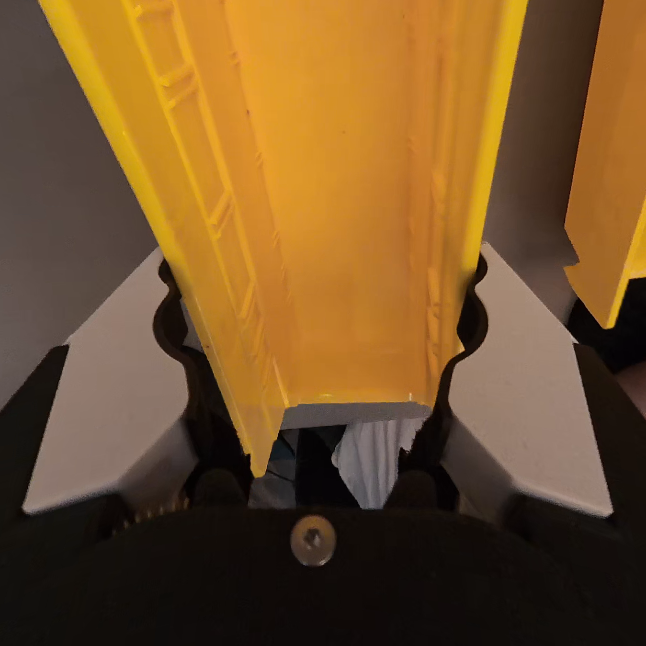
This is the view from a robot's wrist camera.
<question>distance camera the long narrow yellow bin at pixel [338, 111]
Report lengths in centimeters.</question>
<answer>18.1</answer>
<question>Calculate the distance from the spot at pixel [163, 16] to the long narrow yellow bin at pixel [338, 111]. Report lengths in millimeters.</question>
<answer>95</answer>
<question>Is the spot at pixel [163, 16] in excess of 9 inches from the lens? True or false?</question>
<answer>false</answer>
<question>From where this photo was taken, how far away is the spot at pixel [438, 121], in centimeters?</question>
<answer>12.2</answer>
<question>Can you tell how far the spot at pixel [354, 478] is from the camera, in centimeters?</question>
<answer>73.2</answer>
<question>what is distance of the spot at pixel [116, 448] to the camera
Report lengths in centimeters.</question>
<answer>6.9</answer>
